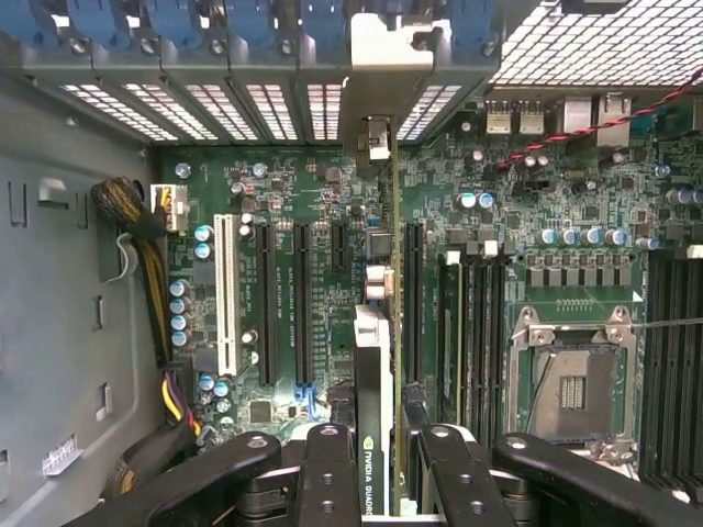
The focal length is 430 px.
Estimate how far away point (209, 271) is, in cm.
23.4
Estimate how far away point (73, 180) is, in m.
0.163
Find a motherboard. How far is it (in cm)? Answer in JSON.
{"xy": [525, 253], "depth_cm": 24.5}
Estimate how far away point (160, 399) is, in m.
0.241
